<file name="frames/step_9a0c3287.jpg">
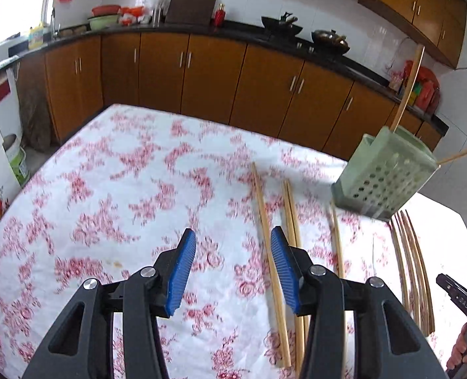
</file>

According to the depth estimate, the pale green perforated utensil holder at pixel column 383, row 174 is twenty-two centimetres from the camera.
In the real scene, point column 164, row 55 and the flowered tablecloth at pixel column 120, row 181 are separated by one hundred thirty centimetres, point to point.
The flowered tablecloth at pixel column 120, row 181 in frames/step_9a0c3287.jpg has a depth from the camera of twenty-three centimetres.
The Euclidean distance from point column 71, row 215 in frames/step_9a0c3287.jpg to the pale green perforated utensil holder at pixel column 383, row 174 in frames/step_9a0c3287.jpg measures forty centimetres.
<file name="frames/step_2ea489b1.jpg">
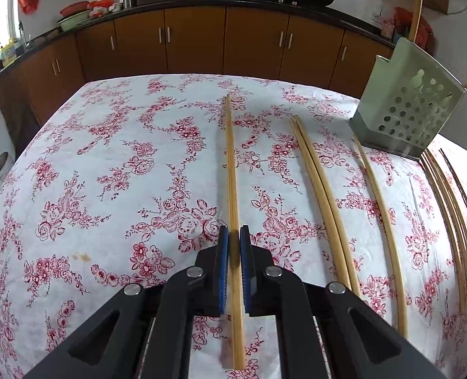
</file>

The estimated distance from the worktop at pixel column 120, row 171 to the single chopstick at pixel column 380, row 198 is twenty-four centimetres.
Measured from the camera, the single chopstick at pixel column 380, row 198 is fifteen centimetres away.
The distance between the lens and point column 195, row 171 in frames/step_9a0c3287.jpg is twenty-seven centimetres.
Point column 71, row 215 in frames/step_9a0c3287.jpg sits eighteen centimetres from the camera.
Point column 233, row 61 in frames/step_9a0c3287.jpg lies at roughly one hundred eleven centimetres from the camera.
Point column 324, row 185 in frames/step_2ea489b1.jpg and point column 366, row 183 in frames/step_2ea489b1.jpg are five centimetres apart.
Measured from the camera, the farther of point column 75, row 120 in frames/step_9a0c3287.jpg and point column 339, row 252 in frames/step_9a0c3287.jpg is point column 75, row 120 in frames/step_9a0c3287.jpg.
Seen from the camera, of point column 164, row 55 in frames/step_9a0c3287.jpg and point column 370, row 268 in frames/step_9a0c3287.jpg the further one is point column 164, row 55 in frames/step_9a0c3287.jpg.
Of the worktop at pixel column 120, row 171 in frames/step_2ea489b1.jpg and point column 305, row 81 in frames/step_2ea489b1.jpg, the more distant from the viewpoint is point column 305, row 81 in frames/step_2ea489b1.jpg.
